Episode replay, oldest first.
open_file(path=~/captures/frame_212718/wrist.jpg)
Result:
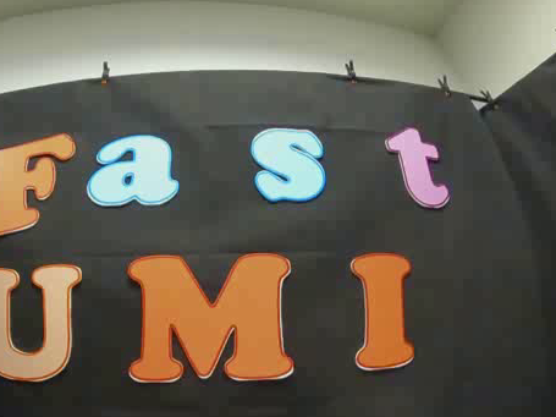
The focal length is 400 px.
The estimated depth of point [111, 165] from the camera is 37 inches.
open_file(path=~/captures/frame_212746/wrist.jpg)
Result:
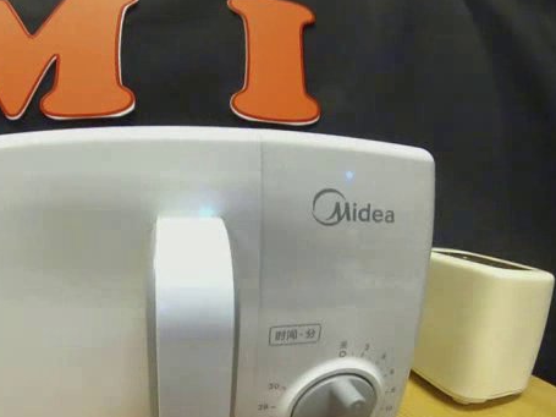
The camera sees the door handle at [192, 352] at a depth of 4 inches.
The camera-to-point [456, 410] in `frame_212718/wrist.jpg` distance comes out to 29 inches.
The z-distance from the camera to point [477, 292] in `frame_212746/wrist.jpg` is 14 inches.
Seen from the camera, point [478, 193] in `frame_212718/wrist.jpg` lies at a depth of 41 inches.
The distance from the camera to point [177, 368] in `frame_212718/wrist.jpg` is 29 inches.
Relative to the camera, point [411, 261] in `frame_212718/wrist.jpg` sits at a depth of 37 inches.
